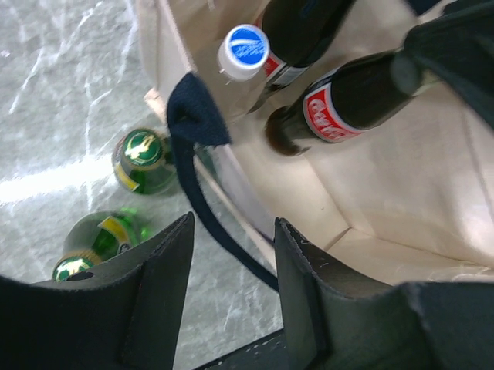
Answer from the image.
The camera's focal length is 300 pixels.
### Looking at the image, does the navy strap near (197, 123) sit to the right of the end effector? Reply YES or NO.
NO

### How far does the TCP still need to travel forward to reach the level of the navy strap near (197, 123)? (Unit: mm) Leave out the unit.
32

